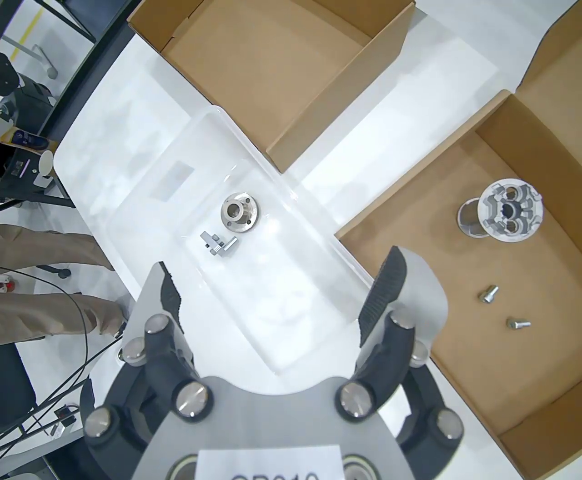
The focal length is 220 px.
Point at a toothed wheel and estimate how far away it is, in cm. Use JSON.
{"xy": [512, 211], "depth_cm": 18.2}
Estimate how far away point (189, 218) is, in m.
0.33
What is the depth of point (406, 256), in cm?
8.9
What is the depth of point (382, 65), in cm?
24.7
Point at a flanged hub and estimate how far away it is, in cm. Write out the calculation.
Position in the image: (239, 212)
Edges: (225, 226), (253, 199)
Apparent size = sqrt((253 - 225)^2 + (226 - 199)^2) = 39 px
Real size ≈ 5.6 cm
Depth = focal length * real size / apparent size = 220 * 5.6 / 39 = 31.6 cm
